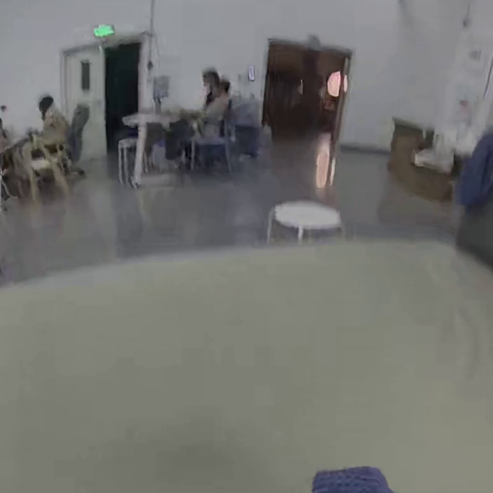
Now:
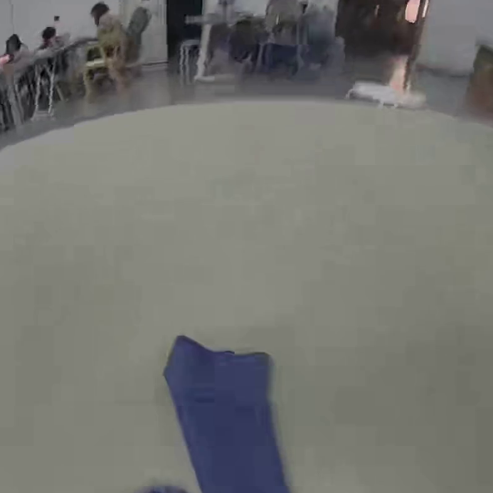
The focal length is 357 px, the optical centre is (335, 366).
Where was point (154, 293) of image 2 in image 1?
[162, 479]
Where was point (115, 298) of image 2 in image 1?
[138, 483]
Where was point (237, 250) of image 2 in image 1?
[206, 444]
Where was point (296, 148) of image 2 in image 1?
[232, 331]
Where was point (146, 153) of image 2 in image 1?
[119, 337]
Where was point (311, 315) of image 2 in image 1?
[256, 488]
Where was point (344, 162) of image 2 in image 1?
[267, 344]
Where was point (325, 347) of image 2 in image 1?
out of view
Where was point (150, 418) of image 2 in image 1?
out of view
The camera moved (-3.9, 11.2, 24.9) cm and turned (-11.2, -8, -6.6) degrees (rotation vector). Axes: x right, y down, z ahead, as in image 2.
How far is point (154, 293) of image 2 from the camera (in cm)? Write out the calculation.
Match in image 1: (162, 479)
Lens distortion: too large to triangulate
Depth by eye ≈ 29.7 cm
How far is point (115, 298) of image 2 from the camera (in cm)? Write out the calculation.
Match in image 1: (138, 483)
Lens distortion: too large to triangulate
Depth by eye ≈ 28.9 cm
